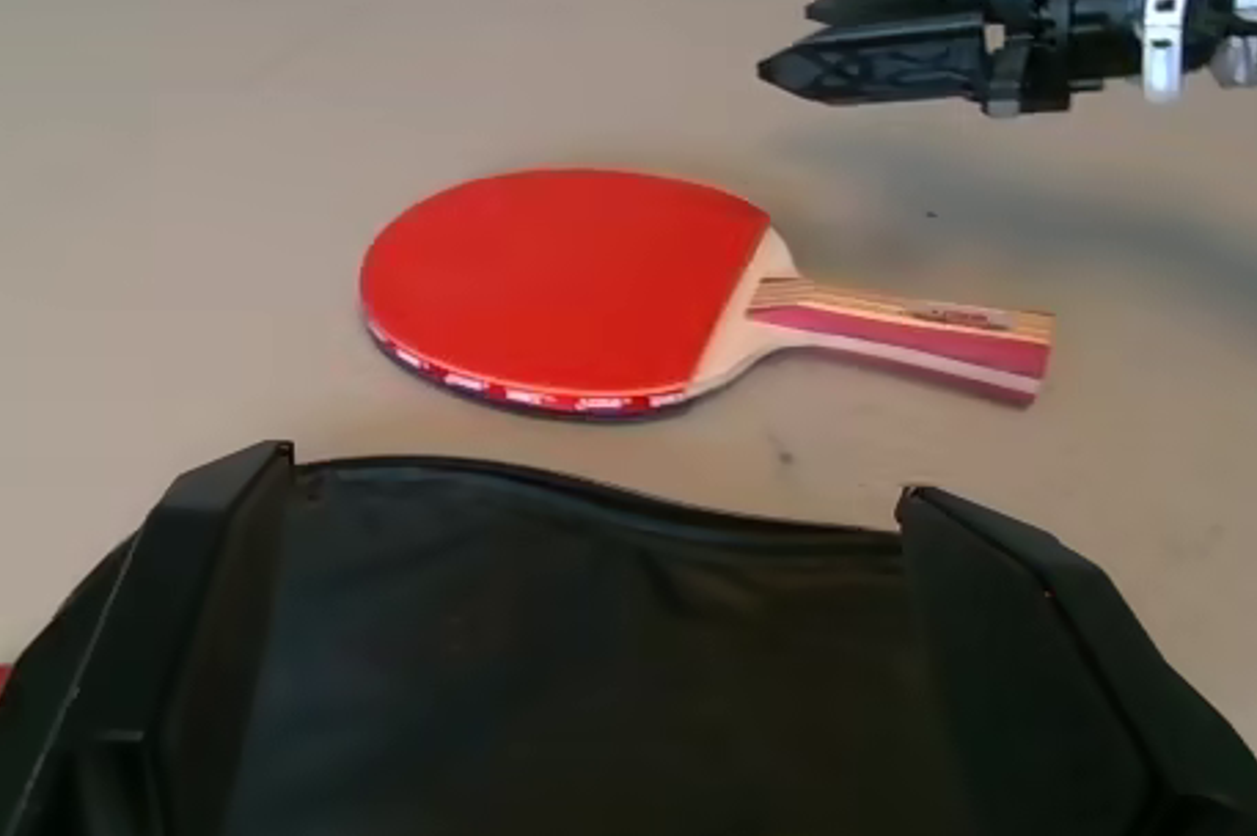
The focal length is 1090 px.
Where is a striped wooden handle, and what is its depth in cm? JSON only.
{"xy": [986, 347], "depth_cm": 36.6}
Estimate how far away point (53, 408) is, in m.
0.378
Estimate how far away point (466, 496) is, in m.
0.330
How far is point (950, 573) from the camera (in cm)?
11.4
